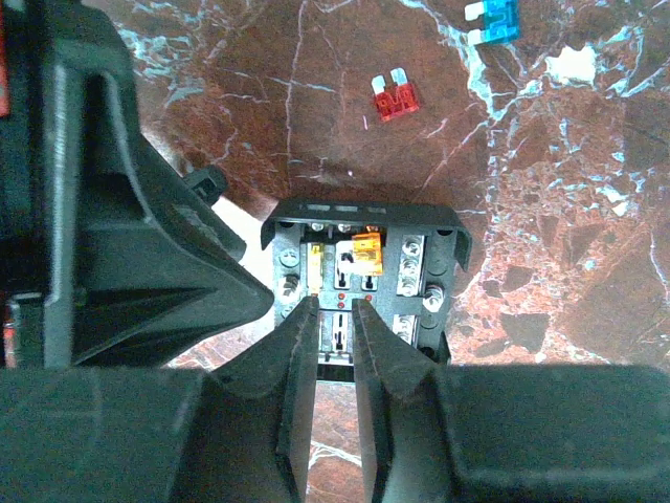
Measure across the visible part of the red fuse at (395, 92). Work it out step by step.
Real size ≈ 1.7 cm
Edges: (375, 100), (412, 87)
Size in pixels = √((412 − 375)² + (100 − 87)²) = 39 px
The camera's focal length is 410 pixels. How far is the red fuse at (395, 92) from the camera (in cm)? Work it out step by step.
Distance from the camera = focal length × real size / size in pixels = 410 × 1.7 / 39 = 17.9 cm
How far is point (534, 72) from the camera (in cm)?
17.0
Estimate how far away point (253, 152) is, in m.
0.191
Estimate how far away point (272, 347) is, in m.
0.095
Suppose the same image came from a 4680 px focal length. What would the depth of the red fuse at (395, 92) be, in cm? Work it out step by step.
Distance from the camera = focal length × real size / size in pixels = 4680 × 1.7 / 39 = 204.0 cm
